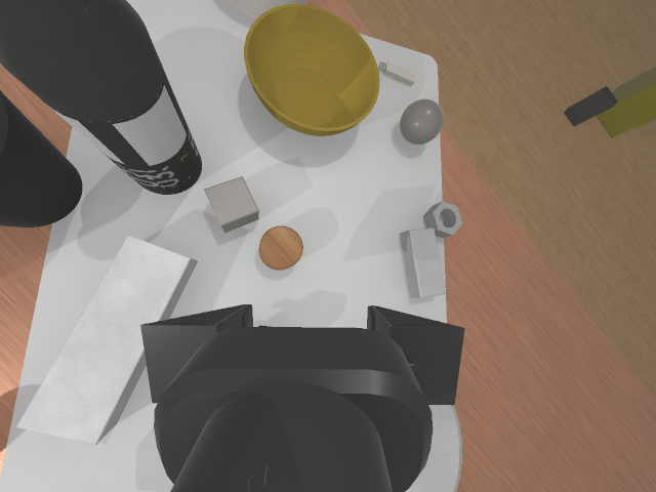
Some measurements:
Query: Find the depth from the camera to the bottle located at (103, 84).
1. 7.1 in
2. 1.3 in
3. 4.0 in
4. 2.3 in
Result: 3
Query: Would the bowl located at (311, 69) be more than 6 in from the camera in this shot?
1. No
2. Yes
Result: 2
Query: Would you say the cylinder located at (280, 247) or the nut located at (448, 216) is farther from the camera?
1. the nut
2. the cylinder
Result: 1
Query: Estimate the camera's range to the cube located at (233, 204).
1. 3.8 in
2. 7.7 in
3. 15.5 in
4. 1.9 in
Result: 2
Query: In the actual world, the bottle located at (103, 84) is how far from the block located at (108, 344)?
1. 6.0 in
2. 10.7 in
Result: 1
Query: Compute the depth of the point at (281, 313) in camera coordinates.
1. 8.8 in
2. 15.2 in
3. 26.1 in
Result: 1
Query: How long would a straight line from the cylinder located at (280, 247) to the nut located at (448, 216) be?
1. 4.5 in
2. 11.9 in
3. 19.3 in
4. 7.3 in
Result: 4
